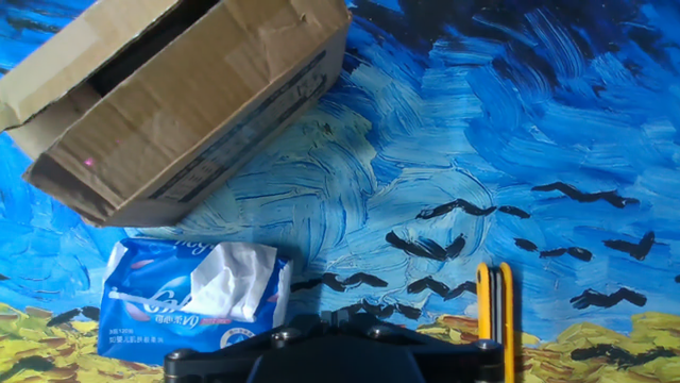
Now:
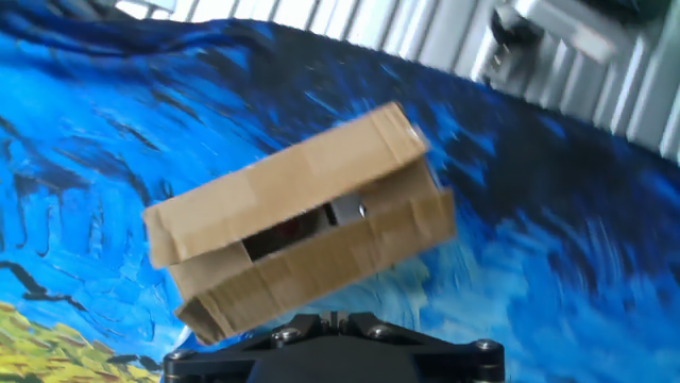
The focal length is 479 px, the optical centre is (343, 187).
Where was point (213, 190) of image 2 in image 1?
[49, 48]
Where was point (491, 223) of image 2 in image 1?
[423, 52]
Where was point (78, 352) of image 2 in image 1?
[12, 326]
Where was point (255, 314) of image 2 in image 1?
[139, 170]
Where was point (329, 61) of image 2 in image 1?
out of view
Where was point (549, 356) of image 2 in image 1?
[529, 171]
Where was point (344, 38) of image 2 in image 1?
out of view
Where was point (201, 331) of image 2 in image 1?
[76, 203]
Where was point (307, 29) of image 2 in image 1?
out of view
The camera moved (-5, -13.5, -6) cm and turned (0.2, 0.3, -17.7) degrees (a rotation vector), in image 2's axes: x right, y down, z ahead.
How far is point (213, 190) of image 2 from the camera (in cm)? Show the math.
Match in image 1: (49, 48)
Lens distortion: small
Without the rotation = (49, 48) rotated by (-0.2, -0.3, 17.7) degrees = (102, -34)
Disparity in y = -34 - 190 = -224 px
Pixels from centre = -34 - 187 = -221 px
Depth = (focal length * move down - pixels from centre * move ahead) / disparity = (479 * (-13.5) - (-221) * (-6)) / (-224) = (-6466.5 - 1326) / (-224) = -7792.5 / (-224) = 34.8 cm
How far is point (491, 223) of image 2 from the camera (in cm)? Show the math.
Match in image 1: (423, 52)
Lens distortion: small
Without the rotation = (423, 52) rotated by (-0.2, -0.3, 17.7) degrees = (457, 84)
Disparity in y = 84 - 223 = -139 px
Pixels from centre = 84 - 187 = -103 px
Depth = (focal length * move down - pixels from centre * move ahead) / disparity = (479 * (-13.5) - (-103) * (-6)) / (-139) = (-6466.5 - 618) / (-139) = -7084.5 / (-139) = 51.0 cm
